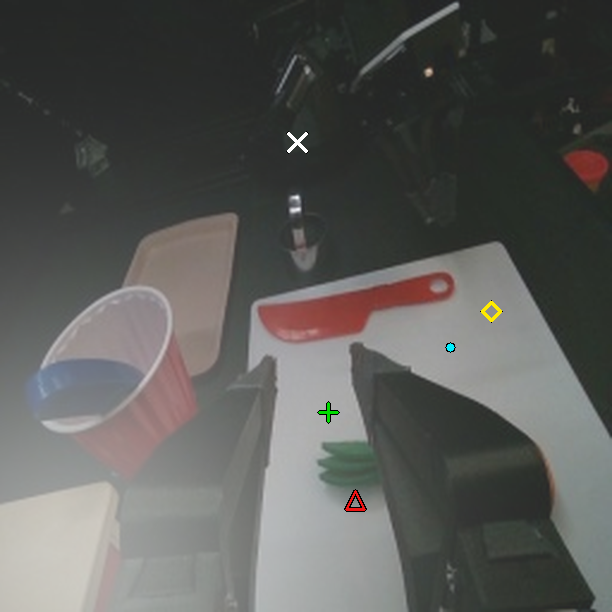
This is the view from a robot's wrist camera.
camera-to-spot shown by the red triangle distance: 30.6 centimetres
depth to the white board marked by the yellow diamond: 38.2 centimetres
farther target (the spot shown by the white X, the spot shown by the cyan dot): The spot shown by the white X
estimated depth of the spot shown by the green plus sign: 35.8 centimetres
